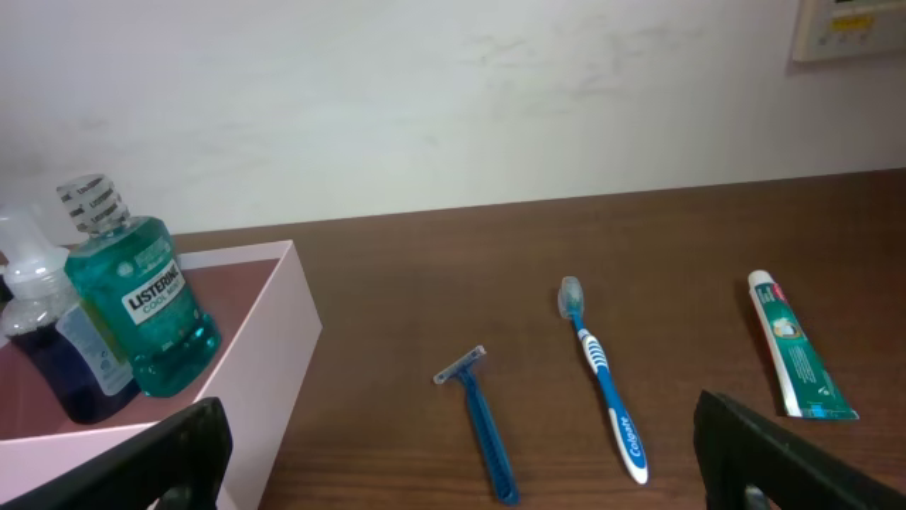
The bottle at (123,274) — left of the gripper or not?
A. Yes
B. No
A
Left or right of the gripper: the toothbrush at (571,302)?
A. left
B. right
B
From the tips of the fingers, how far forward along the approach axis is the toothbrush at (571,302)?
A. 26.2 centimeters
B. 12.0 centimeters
A
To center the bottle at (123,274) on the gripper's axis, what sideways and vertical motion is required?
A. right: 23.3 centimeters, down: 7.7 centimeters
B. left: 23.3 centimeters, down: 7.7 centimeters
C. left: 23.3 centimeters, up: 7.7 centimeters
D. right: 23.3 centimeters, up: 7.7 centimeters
B
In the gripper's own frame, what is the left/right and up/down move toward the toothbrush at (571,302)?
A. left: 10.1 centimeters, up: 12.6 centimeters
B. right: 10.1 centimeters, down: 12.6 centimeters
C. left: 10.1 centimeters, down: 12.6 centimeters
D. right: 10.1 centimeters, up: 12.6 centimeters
B
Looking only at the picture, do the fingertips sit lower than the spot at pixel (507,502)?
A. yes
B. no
B
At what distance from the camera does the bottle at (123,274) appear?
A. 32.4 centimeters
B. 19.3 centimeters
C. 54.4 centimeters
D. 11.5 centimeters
A
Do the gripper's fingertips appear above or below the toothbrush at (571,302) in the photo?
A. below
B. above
A
